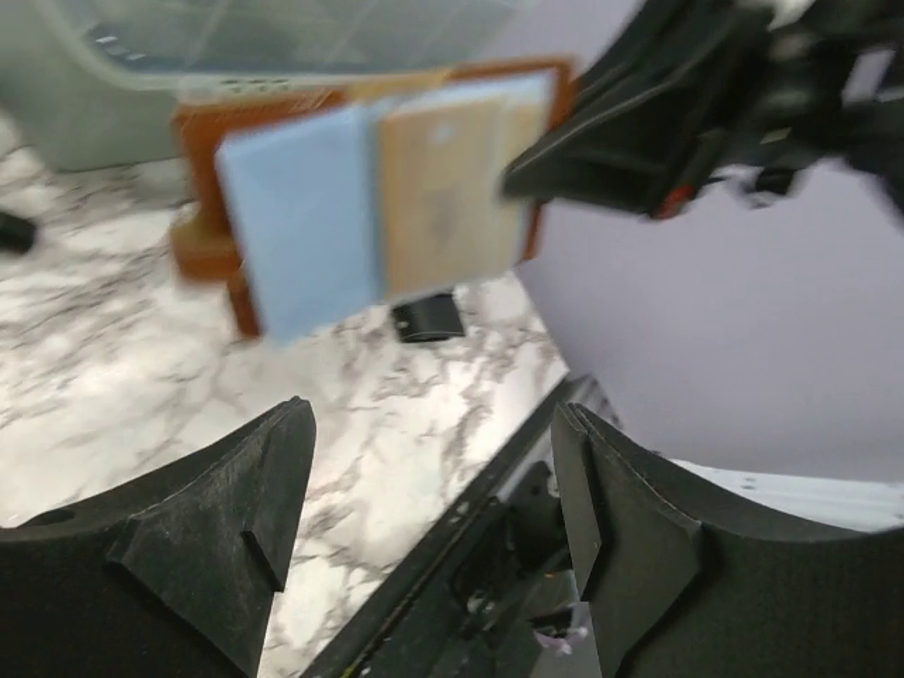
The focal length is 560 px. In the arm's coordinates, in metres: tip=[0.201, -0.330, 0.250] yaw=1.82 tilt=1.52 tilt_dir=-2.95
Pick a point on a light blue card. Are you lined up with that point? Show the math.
Light blue card: pixel (297, 180)
Going straight down, the gripper lands at: (113, 565)
Error right in the image ≈ -0.040 m (measured parallel to the ground, though from here the point appears right of the landing spot)
Error up in the image ≈ 0.085 m
Image right, in the arm's axes = (cos(yaw), sin(yaw)) = (cos(1.82), sin(1.82)) = (-0.247, 0.969)
Image up, in the arm's axes = (-sin(yaw), cos(yaw)) = (-0.969, -0.247)
Move = error right * image right + error up * image up = -0.040 * (-0.247, 0.969) + 0.085 * (-0.969, -0.247) = (-0.072, -0.060) m
Goal = tip + move = (0.201, -0.330) + (-0.072, -0.060) = (0.129, -0.390) m
Distance to move = sqrt((-0.072)^2 + (-0.060)^2) = 0.094 m
Lined up (within 0.02 m)? 0.094 >= 0.02, so no
